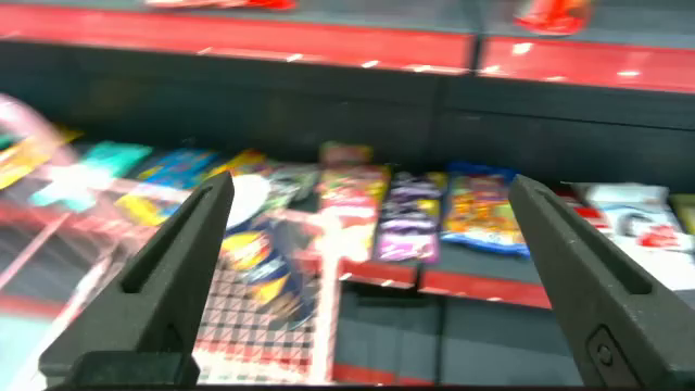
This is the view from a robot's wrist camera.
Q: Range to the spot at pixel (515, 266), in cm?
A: approximately 65.0 cm
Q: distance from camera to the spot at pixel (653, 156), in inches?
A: approximately 29.2 in
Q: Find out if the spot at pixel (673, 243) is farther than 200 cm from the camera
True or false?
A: false
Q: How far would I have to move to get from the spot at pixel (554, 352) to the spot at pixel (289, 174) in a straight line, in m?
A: approximately 0.836 m
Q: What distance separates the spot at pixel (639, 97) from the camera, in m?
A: approximately 0.667 m
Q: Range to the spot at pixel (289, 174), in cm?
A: approximately 82.1 cm
